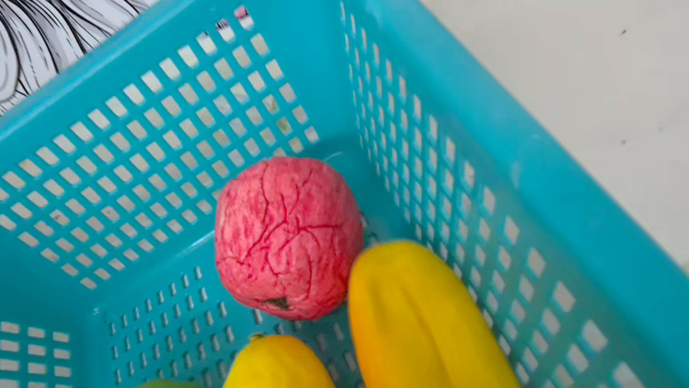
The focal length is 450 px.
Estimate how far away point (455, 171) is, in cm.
14.2
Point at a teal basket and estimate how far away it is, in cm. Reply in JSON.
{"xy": [36, 292], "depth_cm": 26.3}
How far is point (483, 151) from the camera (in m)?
0.119
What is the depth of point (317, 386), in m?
0.163
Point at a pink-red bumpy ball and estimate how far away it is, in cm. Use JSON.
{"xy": [288, 222], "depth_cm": 18.6}
